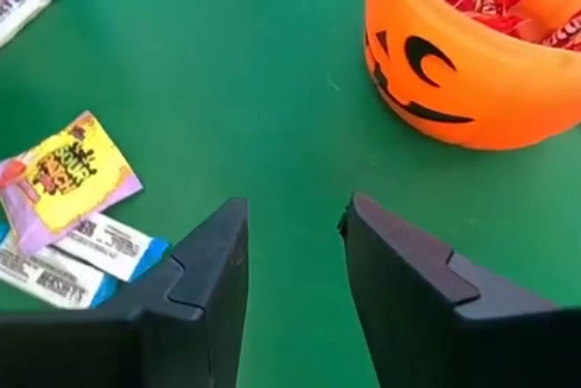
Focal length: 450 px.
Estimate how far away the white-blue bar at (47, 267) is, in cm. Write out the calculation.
Physical span: about 2.9 cm
Endpoints: (33, 296), (56, 250)
Span in the image = sqrt((56 - 33)^2 + (296 - 250)^2) = 51 px
Depth = focal length * physical span / span in the image = 450 * 2.9 / 51 = 25.6 cm
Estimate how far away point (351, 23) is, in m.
0.355
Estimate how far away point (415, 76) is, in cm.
24.4
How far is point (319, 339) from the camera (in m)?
0.260
